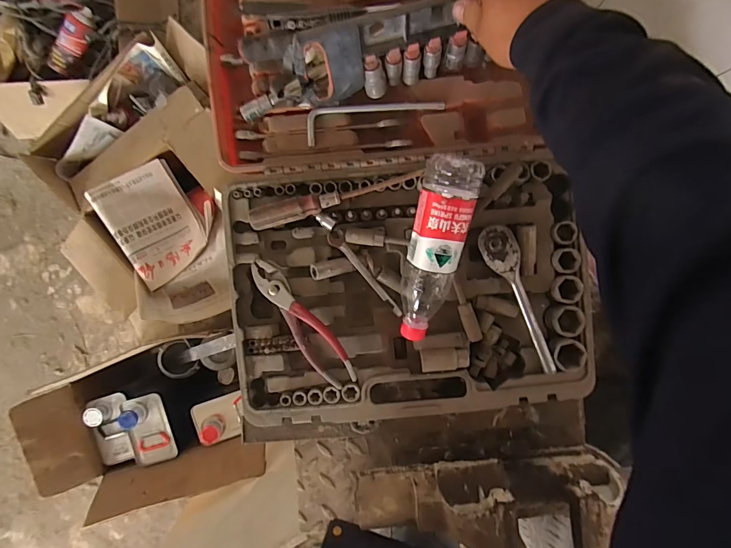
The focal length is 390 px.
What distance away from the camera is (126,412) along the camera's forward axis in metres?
0.957

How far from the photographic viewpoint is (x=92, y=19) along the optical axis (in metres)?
1.084

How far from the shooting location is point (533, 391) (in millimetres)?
515

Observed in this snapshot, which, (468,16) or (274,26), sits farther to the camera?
(274,26)

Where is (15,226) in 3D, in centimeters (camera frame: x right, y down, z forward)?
(-115.1, -15.6, 129.8)

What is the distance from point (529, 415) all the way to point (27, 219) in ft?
5.189

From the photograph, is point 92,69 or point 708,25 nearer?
point 708,25

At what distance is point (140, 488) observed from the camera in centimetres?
94.7

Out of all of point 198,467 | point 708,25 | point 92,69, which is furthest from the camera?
point 92,69

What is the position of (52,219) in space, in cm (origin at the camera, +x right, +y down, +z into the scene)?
(-103.6, -18.2, 130.3)

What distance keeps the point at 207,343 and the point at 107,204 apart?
1.342 ft

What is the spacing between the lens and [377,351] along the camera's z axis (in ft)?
1.663

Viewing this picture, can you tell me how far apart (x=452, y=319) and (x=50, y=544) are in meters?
1.705

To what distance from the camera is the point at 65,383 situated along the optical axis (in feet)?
3.190

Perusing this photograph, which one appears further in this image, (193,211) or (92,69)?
(92,69)

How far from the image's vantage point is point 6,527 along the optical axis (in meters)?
1.353

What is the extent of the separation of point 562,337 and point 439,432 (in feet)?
0.695

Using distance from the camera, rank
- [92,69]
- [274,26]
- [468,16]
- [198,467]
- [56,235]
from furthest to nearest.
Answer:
[56,235], [92,69], [198,467], [274,26], [468,16]

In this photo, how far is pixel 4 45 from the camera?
1.092 meters

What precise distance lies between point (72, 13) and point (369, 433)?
4.365ft

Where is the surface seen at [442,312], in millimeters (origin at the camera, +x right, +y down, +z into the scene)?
(101, 50, 520)

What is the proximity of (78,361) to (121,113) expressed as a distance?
83.7 centimetres

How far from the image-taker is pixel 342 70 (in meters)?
0.465
